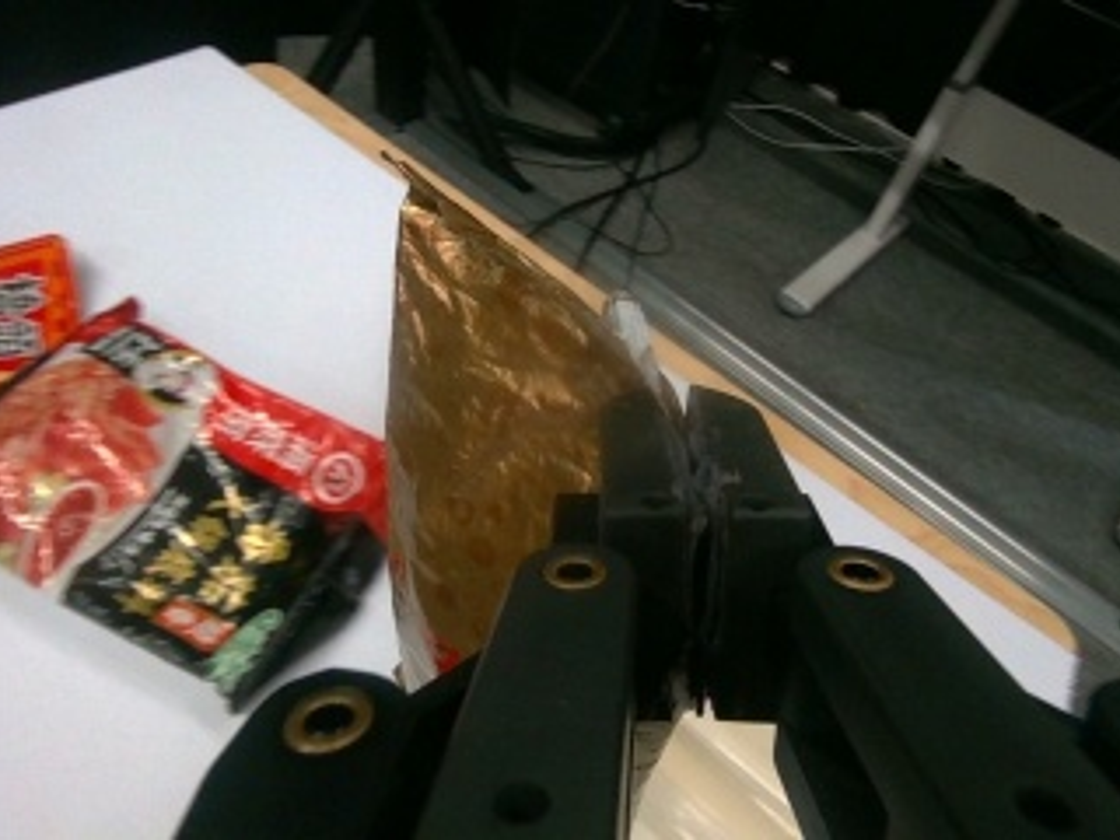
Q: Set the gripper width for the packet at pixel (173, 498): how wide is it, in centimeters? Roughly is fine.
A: 14 cm
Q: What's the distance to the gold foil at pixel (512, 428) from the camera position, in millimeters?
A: 113 mm
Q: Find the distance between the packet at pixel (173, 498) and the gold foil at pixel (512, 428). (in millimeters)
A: 325 mm
